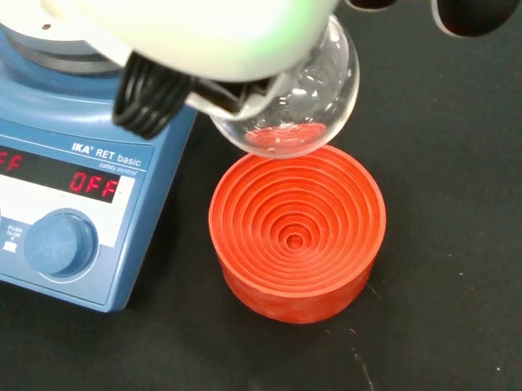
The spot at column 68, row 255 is 4.6 cm above the table.
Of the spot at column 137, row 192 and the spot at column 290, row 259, the spot at column 137, row 192 is higher.
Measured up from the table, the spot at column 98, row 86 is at 6.3 cm.
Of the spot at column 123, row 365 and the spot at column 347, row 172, the spot at column 123, row 365 is lower.
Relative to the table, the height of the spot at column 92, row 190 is 4.8 cm.
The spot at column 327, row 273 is 3.9 cm above the table.
